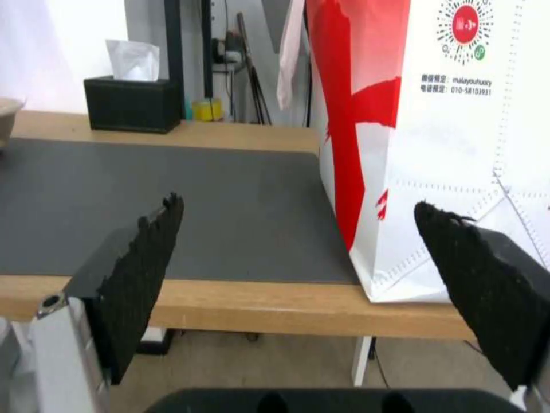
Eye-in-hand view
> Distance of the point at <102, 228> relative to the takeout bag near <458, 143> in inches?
About 15.7 inches
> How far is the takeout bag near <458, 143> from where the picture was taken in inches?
About 8.8 inches
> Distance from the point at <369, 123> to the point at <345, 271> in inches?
About 5.1 inches
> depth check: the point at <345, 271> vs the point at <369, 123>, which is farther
The point at <345, 271>
